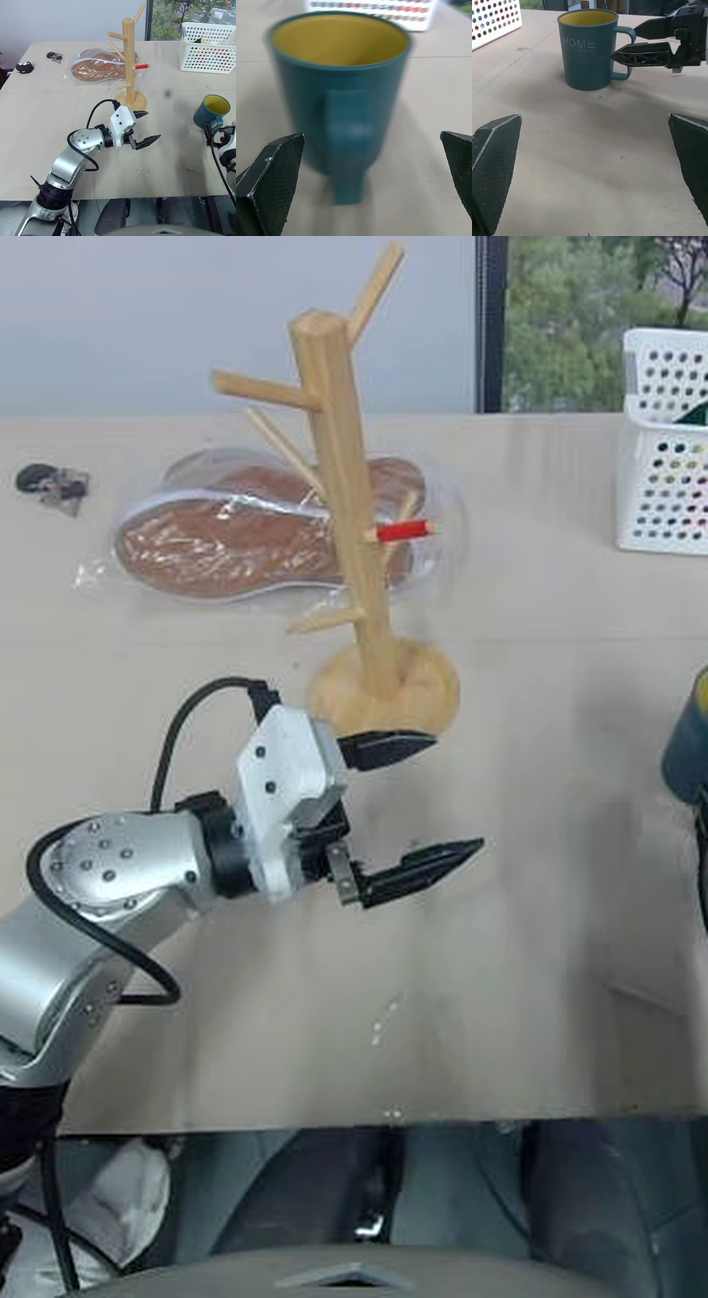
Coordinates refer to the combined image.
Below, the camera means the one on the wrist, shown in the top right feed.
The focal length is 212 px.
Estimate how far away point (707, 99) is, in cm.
26.2
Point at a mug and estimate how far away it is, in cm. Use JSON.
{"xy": [588, 48], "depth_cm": 26.3}
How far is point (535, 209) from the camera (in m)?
0.168
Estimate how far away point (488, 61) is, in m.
0.395
